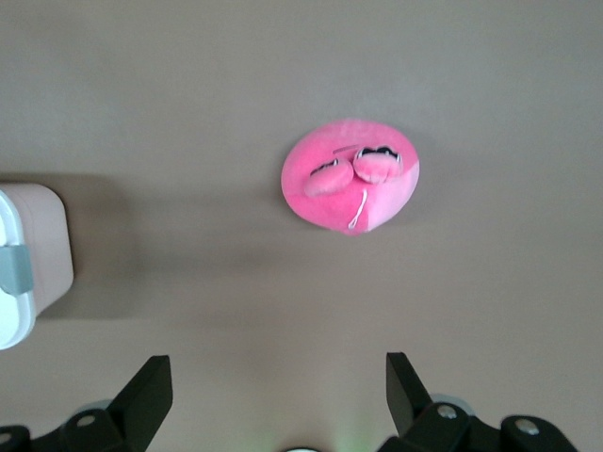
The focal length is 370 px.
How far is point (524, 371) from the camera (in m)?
0.657
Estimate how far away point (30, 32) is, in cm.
54.5
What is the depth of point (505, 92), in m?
0.553
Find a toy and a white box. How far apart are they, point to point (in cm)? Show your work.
Toy: pixel (350, 174), depth ≈ 41.1 cm
White box: pixel (36, 267), depth ≈ 51.0 cm
Offset across the image ≈ 44.7 cm
Depth offset = 51.0 − 41.1 = 9.9 cm
Total distance = √(offset across the image² + depth offset²) = √(44.7² + 9.9²) = 45.8 cm
